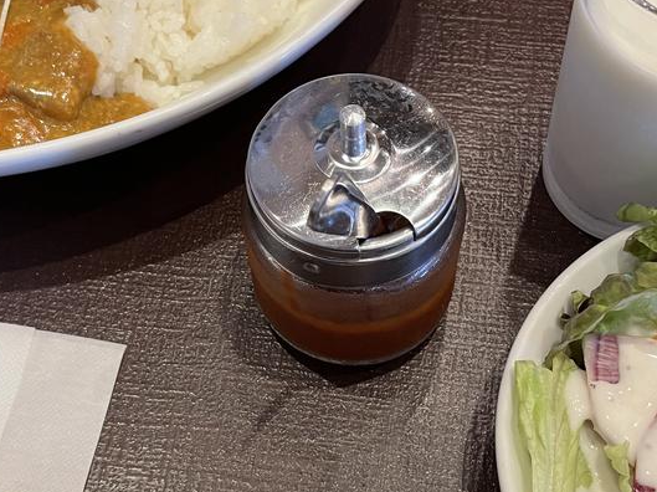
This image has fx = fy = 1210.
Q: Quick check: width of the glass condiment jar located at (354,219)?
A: Roughly 5.8 centimeters.
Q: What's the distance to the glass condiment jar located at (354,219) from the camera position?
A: Around 31.3 centimeters.
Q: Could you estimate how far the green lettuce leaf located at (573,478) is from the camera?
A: It's about 31.2 centimeters away.
